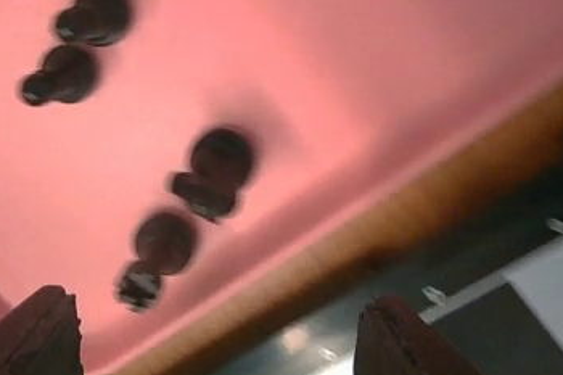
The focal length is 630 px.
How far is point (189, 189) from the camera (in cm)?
14.4
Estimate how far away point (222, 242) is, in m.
0.170
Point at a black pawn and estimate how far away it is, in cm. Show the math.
Location: (66, 78)
Edge pixels: (55, 49), (60, 102)
Apparent span = √((60 − 55)² + (102 − 49)²) = 53 px
Real span ≈ 1.4 cm
Distance from the camera = focal length × real span ÷ apparent span = 630 × 1.4 ÷ 53 = 16.6 cm
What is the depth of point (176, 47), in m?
0.161
